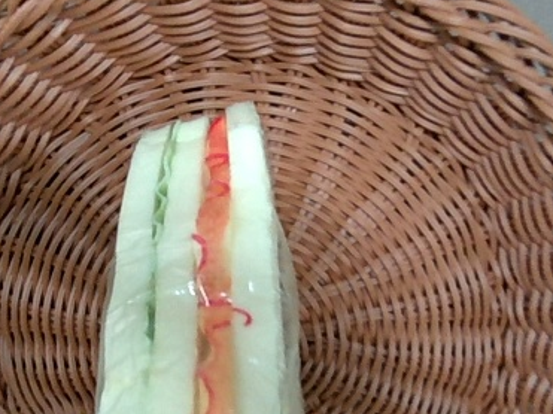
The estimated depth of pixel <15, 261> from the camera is 24cm.
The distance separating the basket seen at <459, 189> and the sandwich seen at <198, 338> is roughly 13cm.
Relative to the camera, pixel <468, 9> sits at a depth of 19cm.
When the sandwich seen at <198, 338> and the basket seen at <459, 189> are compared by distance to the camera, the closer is the sandwich.
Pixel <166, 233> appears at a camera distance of 18cm.
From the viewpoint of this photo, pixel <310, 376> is 24cm away.
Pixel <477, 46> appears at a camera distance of 19cm.
